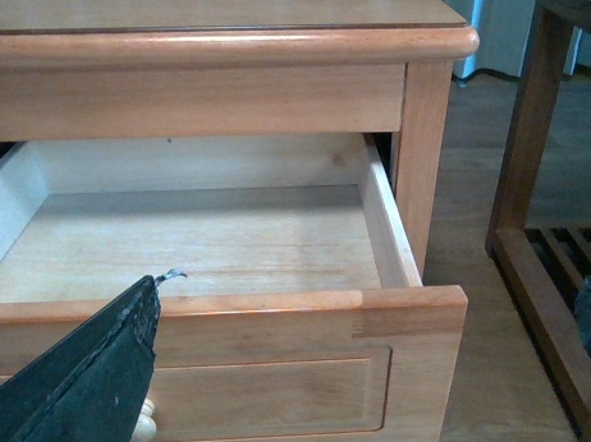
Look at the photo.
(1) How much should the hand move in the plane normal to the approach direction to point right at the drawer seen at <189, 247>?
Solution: Left 12.6 cm, down 22.3 cm
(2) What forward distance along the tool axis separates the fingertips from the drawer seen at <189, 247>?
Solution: 29.7 cm
